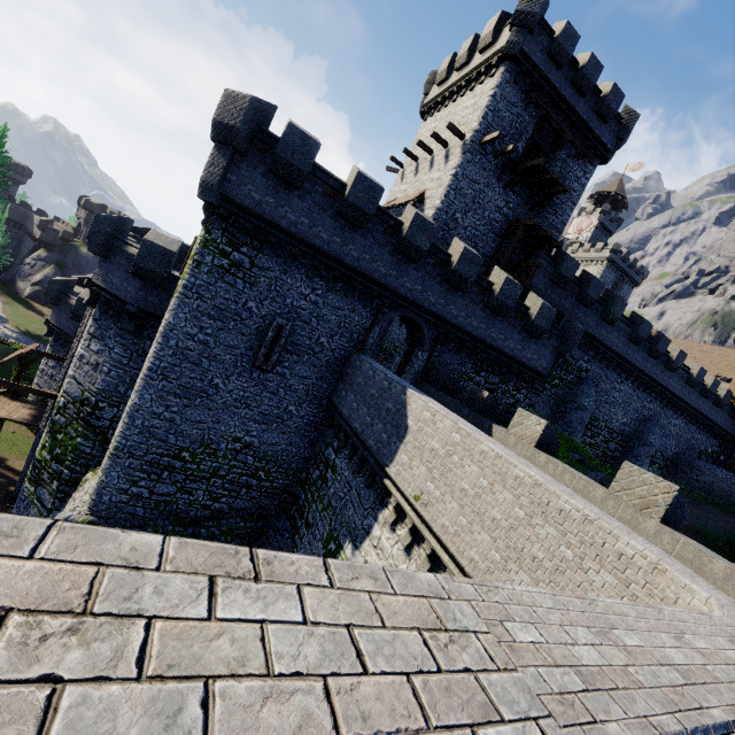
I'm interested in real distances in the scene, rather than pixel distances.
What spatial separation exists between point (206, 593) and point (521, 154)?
2930 cm

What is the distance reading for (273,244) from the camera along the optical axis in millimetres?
14883

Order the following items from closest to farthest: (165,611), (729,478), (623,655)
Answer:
(165,611)
(623,655)
(729,478)

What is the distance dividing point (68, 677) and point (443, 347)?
19334mm

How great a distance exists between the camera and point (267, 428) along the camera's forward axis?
56.3 ft

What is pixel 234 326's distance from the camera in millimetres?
15445

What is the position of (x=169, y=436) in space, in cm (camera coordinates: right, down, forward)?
(-845, 296, 1568)

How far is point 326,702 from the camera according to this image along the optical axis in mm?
1198

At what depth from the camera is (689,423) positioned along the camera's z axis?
35.8 m

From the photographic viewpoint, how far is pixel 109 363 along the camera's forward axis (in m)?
18.1

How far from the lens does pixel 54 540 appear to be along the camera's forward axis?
1298mm

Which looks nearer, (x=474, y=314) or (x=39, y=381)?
(x=474, y=314)

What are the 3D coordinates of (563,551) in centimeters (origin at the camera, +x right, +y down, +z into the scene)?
(345, 325, 647)

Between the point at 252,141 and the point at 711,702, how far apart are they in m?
16.5

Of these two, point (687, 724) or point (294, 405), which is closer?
point (687, 724)

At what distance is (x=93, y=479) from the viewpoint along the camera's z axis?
57.4ft

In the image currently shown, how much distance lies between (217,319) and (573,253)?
7650cm

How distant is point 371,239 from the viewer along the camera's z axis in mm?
16094

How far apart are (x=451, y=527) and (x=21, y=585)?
8.78m

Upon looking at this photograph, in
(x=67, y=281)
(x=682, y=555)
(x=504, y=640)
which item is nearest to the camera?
(x=504, y=640)

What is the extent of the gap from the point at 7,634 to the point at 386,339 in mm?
36589

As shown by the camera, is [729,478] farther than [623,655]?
Yes

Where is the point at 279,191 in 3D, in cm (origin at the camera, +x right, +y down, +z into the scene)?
(-341, -684, 1426)
